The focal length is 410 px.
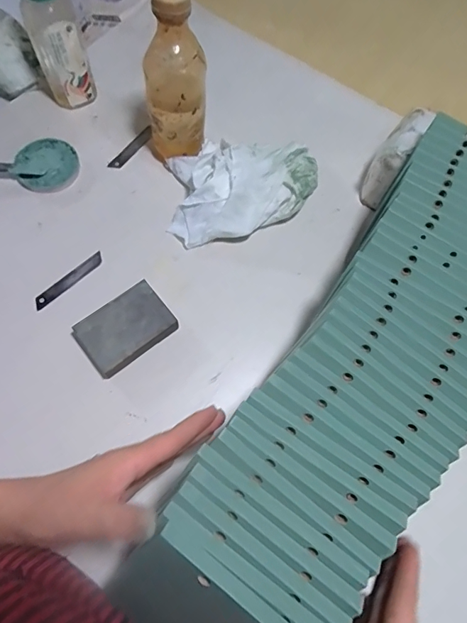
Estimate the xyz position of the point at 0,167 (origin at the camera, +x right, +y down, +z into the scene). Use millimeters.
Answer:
(-311, -193, 550)

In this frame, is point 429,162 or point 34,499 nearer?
point 34,499

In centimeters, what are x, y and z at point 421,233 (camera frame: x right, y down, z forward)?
(17.9, -7.4, 39.4)

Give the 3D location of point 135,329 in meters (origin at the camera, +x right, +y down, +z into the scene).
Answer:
(-0.109, 0.020, 0.462)

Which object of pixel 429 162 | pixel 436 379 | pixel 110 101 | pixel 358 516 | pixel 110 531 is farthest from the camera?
pixel 110 101

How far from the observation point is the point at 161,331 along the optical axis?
46.6 cm

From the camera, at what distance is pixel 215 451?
302mm

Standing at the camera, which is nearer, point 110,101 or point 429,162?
point 429,162

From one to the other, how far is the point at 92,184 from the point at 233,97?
0.918 ft

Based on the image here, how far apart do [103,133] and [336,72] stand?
395 millimetres

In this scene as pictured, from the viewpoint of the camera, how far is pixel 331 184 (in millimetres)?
589

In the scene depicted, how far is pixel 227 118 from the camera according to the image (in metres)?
0.679

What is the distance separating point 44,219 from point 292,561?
1.610 ft

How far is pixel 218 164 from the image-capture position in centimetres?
51.3

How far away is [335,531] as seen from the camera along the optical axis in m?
0.298

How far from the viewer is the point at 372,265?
373 millimetres

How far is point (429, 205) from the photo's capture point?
408 millimetres

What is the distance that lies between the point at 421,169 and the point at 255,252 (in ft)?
0.692

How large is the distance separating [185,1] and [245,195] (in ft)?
0.673

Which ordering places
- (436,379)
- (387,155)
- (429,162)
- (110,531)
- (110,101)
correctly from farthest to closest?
(110,101)
(387,155)
(429,162)
(436,379)
(110,531)

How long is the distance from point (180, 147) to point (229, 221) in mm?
127

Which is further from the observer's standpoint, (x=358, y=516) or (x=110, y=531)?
(x=358, y=516)

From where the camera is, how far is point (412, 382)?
342 mm
